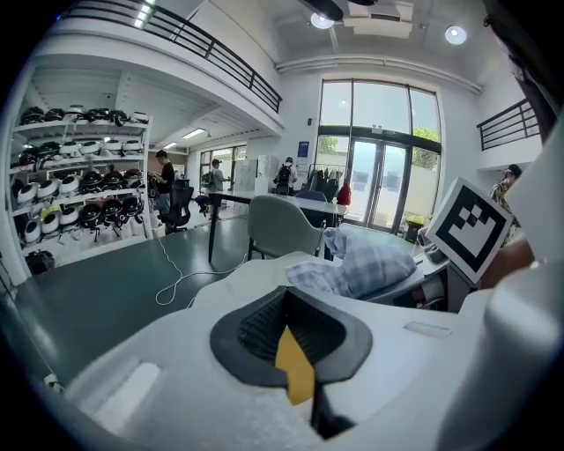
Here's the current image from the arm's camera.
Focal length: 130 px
depth reading for the cloth at pixel (366, 263):
0.15 metres
Euclidean the grey chair at pixel (283, 224)–the cloth at pixel (366, 263):
0.48 metres
distance from camera to the point at (330, 178):
3.10 metres
estimated depth of the grey chair at pixel (283, 224):
0.61 metres
farthest of the point at (392, 174) and the point at (233, 160):
the point at (233, 160)
